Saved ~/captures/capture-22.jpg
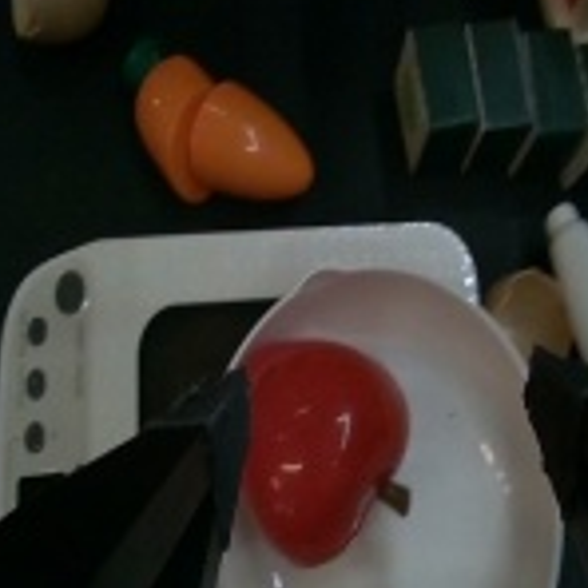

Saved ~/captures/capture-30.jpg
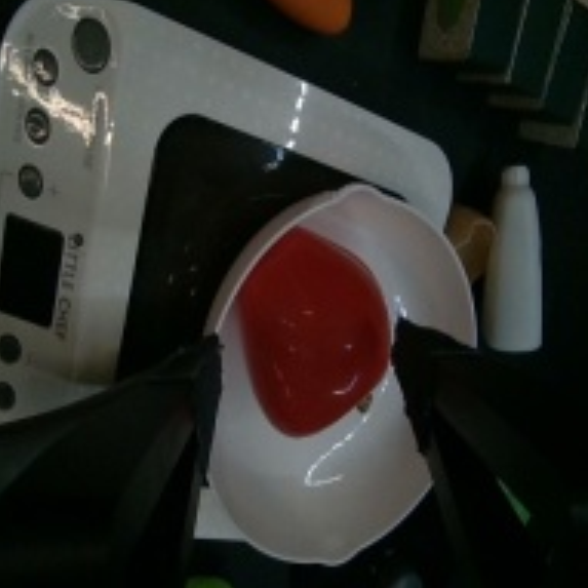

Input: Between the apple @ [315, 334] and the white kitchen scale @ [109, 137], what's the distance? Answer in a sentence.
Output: It comes to 91 mm.
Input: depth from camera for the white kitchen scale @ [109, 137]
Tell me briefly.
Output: Approximately 172 mm.
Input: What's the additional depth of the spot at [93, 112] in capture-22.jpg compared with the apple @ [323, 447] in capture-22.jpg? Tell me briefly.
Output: Around 90 mm, I think.
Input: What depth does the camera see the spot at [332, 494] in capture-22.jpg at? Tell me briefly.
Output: Roughly 180 mm.
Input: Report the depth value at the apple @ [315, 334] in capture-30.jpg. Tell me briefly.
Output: Roughly 170 mm.
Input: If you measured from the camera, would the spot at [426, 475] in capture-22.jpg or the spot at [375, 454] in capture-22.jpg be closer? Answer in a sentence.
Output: The spot at [375, 454] in capture-22.jpg is the nearer one.
